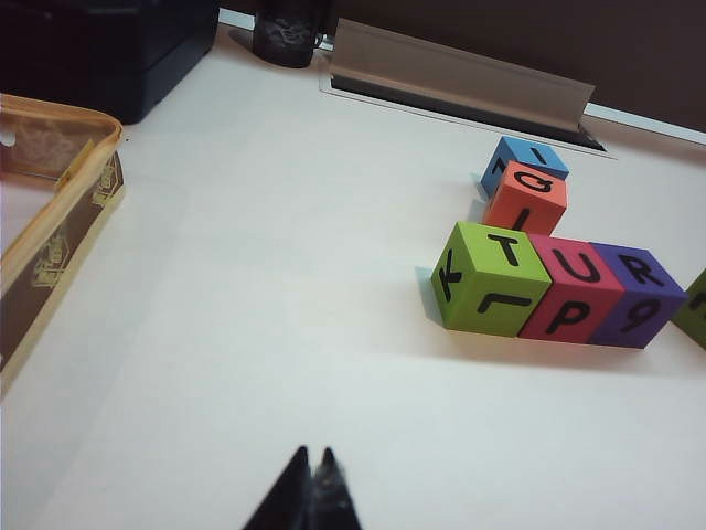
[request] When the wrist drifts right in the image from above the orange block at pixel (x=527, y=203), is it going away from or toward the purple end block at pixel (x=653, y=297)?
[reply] toward
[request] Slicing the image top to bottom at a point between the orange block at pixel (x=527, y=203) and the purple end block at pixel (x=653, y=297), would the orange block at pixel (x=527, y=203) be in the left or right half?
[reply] left
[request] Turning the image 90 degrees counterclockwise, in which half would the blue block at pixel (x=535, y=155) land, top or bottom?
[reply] top
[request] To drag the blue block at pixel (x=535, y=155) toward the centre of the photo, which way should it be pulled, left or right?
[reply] left
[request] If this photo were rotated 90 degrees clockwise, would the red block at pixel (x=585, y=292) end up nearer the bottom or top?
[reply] bottom
